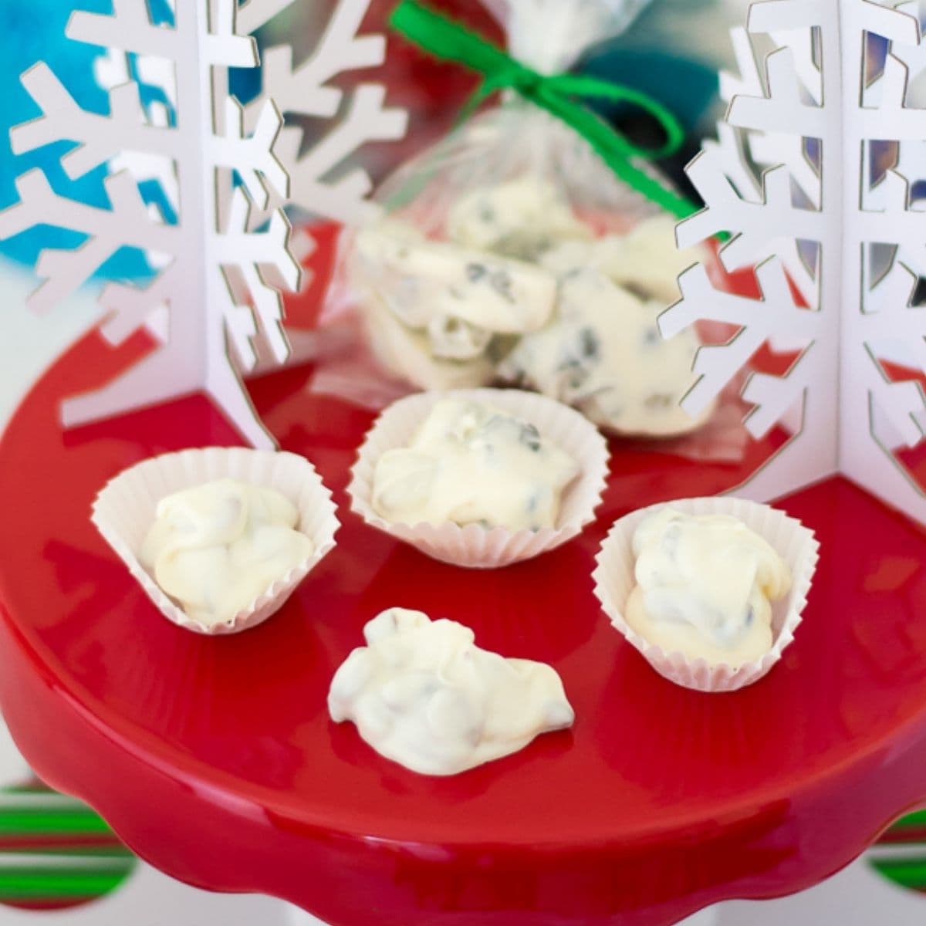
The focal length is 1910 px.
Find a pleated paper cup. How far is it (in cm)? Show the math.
Pixel: (476, 535)
Opposite edges: (350, 483), (606, 476)
Size in the image = sqrt((606 - 350)**2 + (483 - 476)**2) = 256 px
Actual size ~ 5.1 cm
Depth = focal length * actual size / size in the image = 1910 * 5.1 / 256 = 38.1 cm
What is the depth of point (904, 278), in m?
0.36
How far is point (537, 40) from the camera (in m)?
0.45
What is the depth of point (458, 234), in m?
0.44
